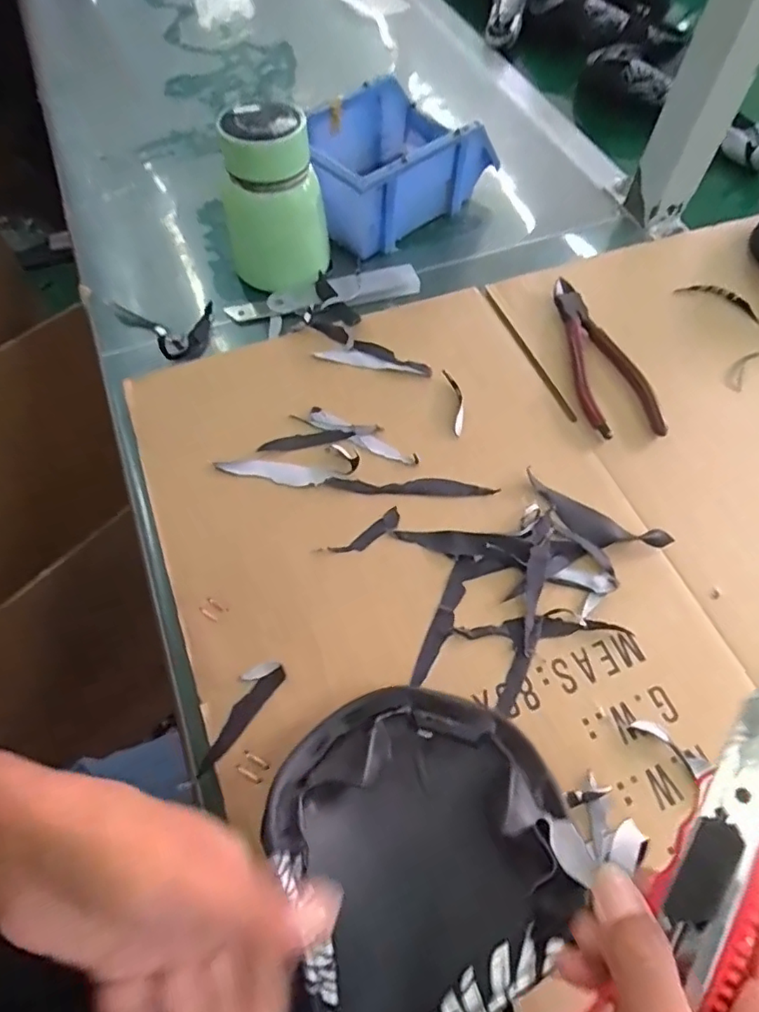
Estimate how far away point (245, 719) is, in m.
0.304
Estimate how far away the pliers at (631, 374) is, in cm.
42.6
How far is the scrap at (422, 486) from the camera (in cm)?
37.5
